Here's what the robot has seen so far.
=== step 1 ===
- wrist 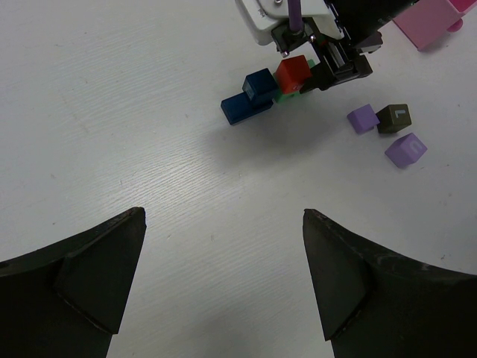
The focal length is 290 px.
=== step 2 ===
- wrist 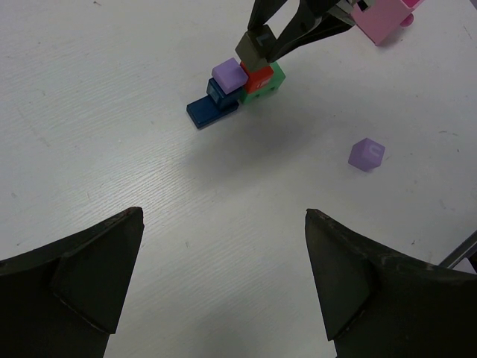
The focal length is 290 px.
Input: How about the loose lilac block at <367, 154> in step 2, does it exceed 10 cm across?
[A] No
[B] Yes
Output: [A] No
